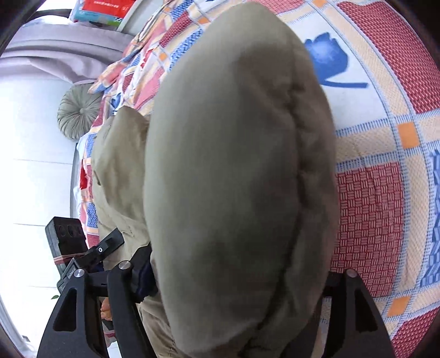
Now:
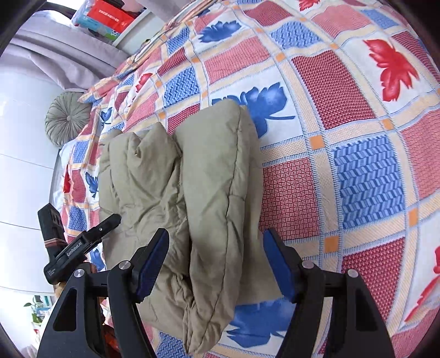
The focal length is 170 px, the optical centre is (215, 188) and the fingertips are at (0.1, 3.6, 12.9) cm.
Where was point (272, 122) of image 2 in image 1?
[331, 92]
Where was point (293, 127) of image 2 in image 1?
[368, 103]
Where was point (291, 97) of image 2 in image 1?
[353, 53]
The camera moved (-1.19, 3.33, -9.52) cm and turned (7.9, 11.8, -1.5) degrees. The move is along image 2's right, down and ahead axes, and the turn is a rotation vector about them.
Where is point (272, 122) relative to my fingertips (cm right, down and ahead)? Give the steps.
In image 1: (331, 92)
Lens distortion: too large to triangulate
Depth: about 18.4 cm
Right of the camera: about 6.8 cm
Down from the camera: about -7.8 cm
From the fingertips = (right, down, depth) - fingertips = (6.8, -7.8, 18.4) - (0.1, 3.6, 12.9) = (6.7, -11.4, 5.5) cm
Between the fingers? no
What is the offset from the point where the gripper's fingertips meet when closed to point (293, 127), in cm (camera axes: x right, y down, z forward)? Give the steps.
In image 1: (368, 103)
Lens distortion: too large to triangulate
Depth: about 17.0 cm
Right of the camera: about 8.8 cm
Down from the camera: about -6.9 cm
From the fingertips = (right, down, depth) - fingertips = (8.8, -6.9, 17.0) - (0.1, 3.6, 12.9) = (8.7, -10.5, 4.1) cm
Between the fingers? no
